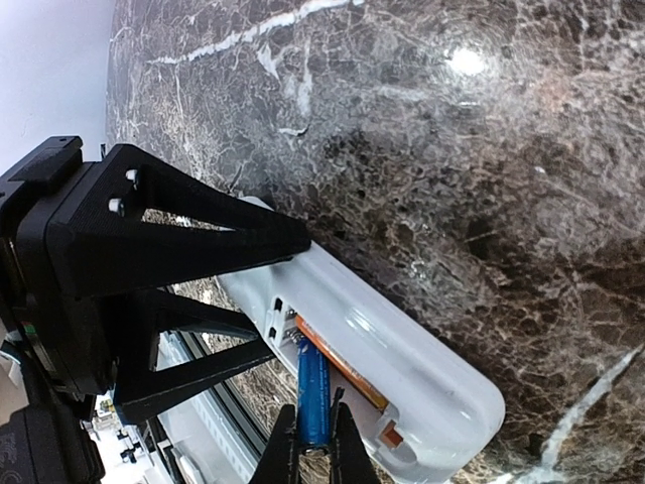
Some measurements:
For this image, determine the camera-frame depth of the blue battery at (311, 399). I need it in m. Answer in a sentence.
In this image, the depth of the blue battery at (311, 399) is roughly 0.097 m.
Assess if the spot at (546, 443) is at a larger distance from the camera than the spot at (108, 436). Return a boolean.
false
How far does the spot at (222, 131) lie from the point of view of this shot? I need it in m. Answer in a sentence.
The distance between the lens and the spot at (222, 131) is 0.165 m.
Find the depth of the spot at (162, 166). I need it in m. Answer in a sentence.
The spot at (162, 166) appears at a camera distance of 0.113 m.
